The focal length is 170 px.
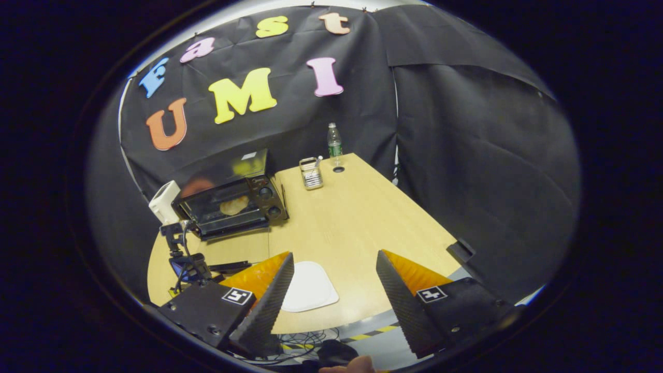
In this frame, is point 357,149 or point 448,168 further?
point 357,149

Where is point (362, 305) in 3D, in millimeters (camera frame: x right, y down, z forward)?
(58, 256, 245)

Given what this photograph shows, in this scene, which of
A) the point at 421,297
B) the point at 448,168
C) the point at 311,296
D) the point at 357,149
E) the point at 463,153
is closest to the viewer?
the point at 421,297

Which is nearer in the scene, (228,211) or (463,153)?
(228,211)

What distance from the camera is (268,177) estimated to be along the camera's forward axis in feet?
1.296

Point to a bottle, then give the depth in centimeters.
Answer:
[335, 140], 71.6 centimeters

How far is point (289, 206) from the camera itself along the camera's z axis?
1.766 feet

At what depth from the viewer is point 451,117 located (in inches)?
23.13

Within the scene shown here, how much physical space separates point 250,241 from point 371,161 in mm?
897

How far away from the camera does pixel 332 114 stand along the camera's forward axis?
840mm

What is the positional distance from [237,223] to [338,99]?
849 mm

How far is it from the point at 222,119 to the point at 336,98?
636 mm

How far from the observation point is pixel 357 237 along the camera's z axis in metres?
0.401

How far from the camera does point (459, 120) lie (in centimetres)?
55.1

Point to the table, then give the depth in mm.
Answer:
(357, 223), 442 mm

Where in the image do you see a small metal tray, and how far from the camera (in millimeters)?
(311, 173), 616 millimeters

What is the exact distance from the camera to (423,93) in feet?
2.199

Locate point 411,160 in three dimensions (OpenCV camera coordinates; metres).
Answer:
(0.506, -0.220, 0.973)

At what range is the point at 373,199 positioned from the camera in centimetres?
51.2

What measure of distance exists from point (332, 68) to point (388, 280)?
1.046m
